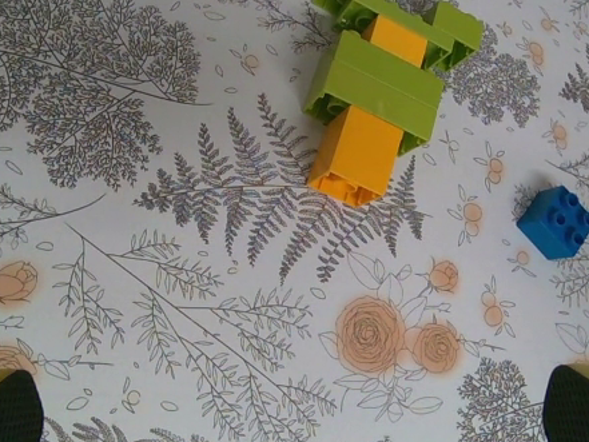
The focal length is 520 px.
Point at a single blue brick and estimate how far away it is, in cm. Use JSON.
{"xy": [557, 222], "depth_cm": 30.9}
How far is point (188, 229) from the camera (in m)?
0.256
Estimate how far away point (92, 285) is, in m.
0.237
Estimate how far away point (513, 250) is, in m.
0.314
